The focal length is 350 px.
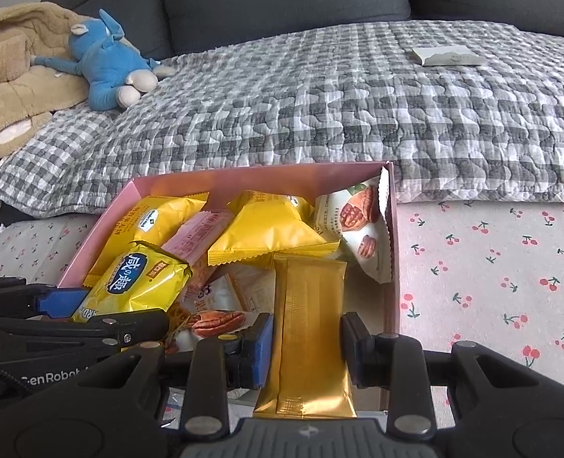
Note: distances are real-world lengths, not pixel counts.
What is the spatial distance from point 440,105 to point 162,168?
28.9 cm

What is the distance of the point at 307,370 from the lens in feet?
0.386

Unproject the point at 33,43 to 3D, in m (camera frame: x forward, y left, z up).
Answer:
(0.700, 0.698, 0.516)

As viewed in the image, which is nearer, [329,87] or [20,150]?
[329,87]

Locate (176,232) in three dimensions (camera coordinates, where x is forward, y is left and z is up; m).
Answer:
(0.293, 0.090, -0.002)

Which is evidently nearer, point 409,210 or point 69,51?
point 409,210

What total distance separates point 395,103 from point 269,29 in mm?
505

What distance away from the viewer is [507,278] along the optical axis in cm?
21.6

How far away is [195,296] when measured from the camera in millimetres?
228

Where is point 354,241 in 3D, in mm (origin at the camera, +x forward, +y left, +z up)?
(214, -44, -7)

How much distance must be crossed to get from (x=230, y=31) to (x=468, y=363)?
2.602 feet

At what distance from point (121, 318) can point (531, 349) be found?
240mm

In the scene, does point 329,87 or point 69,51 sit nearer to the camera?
point 329,87

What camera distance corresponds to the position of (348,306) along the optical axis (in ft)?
0.755

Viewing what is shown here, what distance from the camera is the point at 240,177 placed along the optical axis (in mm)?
305

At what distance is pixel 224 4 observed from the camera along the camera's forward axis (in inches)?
26.28

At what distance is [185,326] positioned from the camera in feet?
0.572

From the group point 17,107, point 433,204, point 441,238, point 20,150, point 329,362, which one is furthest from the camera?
point 17,107

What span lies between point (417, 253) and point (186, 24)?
0.751 m

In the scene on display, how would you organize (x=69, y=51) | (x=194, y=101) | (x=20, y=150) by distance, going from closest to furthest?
(x=194, y=101), (x=20, y=150), (x=69, y=51)

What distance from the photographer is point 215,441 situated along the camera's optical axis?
0.053m

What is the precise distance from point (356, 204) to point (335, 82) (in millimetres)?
189

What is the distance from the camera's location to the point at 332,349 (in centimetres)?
12.3
